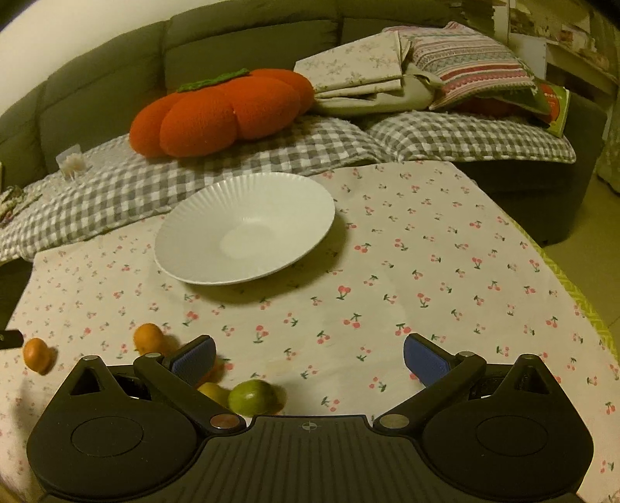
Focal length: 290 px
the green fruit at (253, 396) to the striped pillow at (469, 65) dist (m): 0.71
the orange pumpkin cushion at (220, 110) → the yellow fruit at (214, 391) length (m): 0.38
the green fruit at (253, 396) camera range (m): 0.18
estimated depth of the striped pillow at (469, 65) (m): 0.45
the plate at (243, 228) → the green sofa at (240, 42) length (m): 0.73
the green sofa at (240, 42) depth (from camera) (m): 0.67
